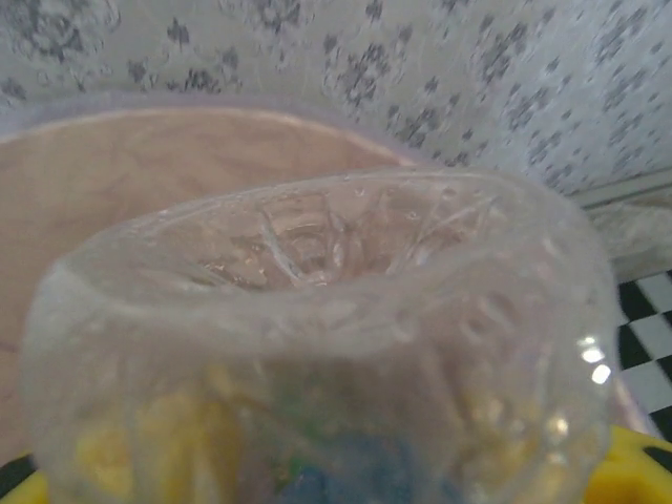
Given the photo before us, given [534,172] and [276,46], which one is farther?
[534,172]

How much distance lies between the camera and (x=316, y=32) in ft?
0.817

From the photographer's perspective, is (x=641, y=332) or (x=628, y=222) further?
(x=628, y=222)

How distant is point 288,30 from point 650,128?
1.583ft

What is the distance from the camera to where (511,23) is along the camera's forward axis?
0.293 meters

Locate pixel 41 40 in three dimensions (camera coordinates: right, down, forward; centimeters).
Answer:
(-15.0, -10.6, 20.3)

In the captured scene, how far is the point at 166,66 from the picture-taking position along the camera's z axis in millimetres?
235

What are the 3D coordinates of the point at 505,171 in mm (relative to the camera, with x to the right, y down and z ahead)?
(185, -91, 462)

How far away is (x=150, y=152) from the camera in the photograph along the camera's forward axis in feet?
0.554

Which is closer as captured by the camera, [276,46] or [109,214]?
[109,214]

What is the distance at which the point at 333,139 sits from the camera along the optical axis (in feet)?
0.518

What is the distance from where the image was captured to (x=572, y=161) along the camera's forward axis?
0.498 meters

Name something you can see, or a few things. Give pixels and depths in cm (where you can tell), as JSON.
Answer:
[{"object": "clear plastic bottle", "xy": [314, 316]}, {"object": "pink liner", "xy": [126, 168], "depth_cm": 17.1}]

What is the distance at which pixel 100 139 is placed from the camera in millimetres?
157

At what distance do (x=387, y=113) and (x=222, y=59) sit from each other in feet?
0.451

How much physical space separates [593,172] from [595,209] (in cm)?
4.9

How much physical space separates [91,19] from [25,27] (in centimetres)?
3.0

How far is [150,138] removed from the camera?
6.46 inches
